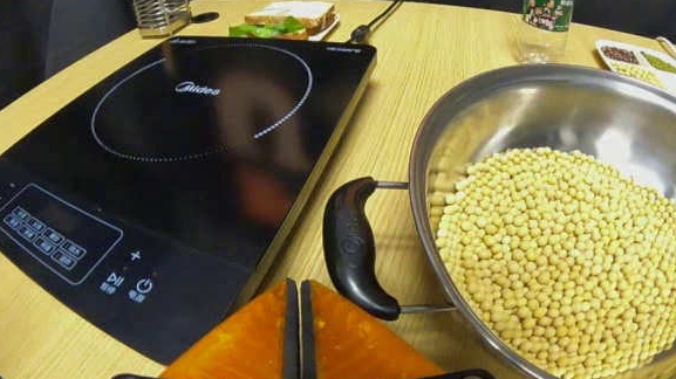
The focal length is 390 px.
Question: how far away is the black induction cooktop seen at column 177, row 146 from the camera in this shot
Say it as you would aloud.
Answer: nine inches

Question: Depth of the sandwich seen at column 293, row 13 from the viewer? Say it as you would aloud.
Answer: seventeen inches

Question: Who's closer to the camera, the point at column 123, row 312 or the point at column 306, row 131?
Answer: the point at column 123, row 312

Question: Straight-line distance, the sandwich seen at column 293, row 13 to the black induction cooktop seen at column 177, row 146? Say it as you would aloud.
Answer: twelve inches

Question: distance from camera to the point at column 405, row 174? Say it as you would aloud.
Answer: eleven inches

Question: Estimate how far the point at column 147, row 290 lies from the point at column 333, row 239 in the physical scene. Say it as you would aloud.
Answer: four inches

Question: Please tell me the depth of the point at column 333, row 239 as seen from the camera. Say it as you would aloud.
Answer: six inches

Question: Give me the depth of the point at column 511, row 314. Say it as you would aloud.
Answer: seven inches

